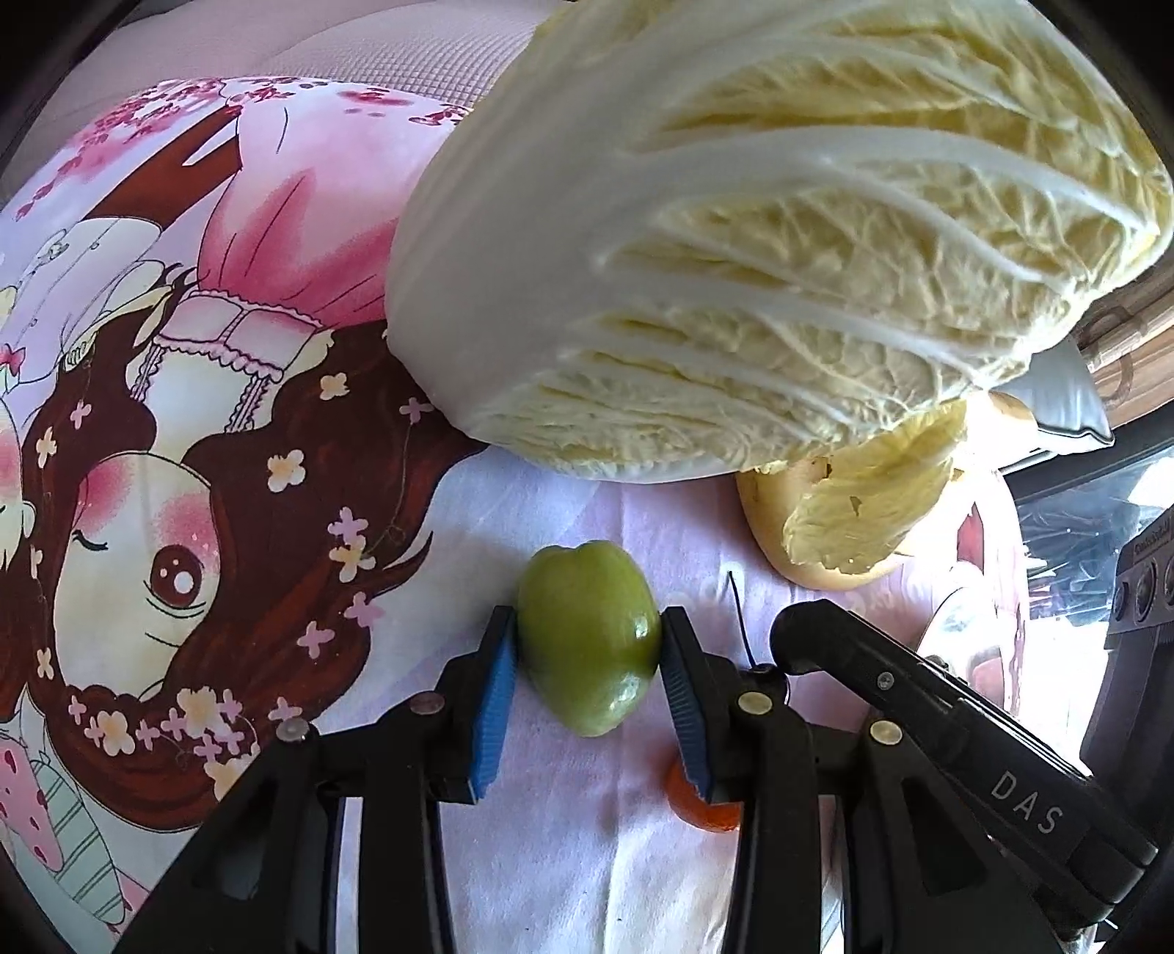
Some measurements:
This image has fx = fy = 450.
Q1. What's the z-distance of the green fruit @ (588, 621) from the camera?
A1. ~10.3 cm

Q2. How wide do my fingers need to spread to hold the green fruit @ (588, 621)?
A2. ~3.6 cm

